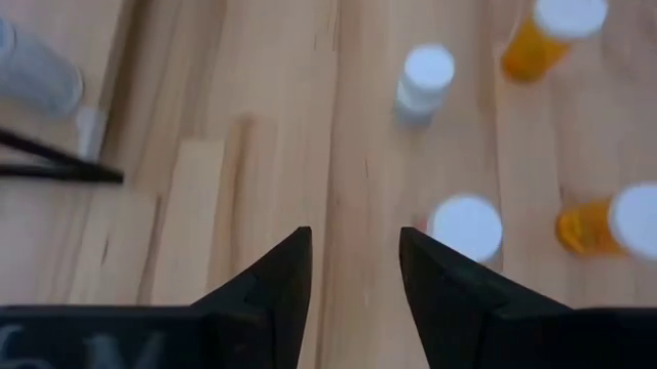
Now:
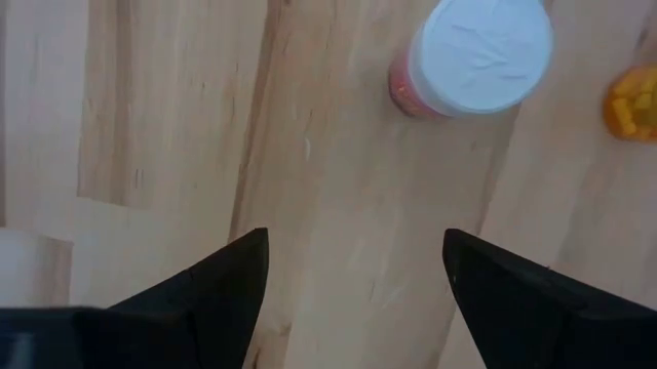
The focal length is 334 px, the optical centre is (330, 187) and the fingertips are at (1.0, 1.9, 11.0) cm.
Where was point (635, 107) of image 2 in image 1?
[576, 235]
